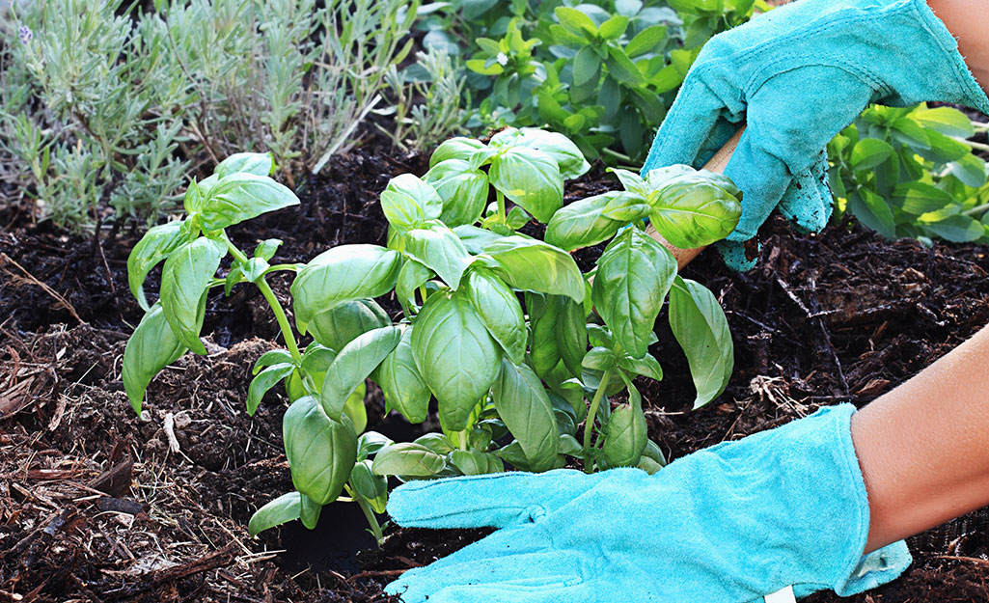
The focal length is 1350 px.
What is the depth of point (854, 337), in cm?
90.5
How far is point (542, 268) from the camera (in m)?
0.636
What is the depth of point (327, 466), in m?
0.680
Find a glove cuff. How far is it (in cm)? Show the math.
Pixel: (845, 507)
Opposite edges: (812, 415), (862, 591)
Span in the image = sqrt((862 - 812)^2 + (591 - 415)^2) = 183 px
Real span: about 9.1 cm
Distance from the camera = focal length * real span / span in the image = 1350 * 9.1 / 183 = 67.1 cm
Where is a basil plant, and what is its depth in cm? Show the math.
Pixel: (455, 316)
Opposite edges: (128, 346), (712, 296)
Span in the image = sqrt((712 - 128)^2 + (346 - 296)^2) = 586 px
Real span: about 29.2 cm
Distance from the camera = focal length * real span / span in the image = 1350 * 29.2 / 586 = 67.3 cm
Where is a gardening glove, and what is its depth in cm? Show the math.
Pixel: (659, 527)
Opposite edges: (386, 590), (868, 511)
Span in the image = sqrt((868 - 386)^2 + (590 - 511)^2) = 488 px
Real span: about 24.8 cm
Distance from the camera = focal length * real span / span in the image = 1350 * 24.8 / 488 = 68.6 cm
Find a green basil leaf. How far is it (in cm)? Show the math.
Pixel: (453, 355)
Opposite edges: (443, 289), (466, 426)
Span in the image = sqrt((466 - 443)^2 + (426 - 289)^2) = 139 px
Real span: about 6.4 cm
Distance from the camera = focal length * real span / span in the image = 1350 * 6.4 / 139 = 62.2 cm
